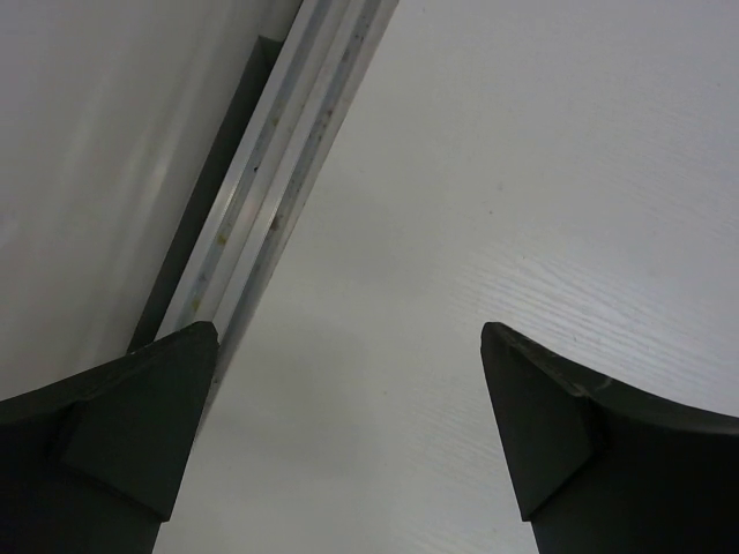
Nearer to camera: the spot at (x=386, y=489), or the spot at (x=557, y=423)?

spot at (x=557, y=423)

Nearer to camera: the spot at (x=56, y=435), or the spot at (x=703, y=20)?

spot at (x=56, y=435)

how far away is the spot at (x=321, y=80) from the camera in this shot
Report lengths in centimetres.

28.8

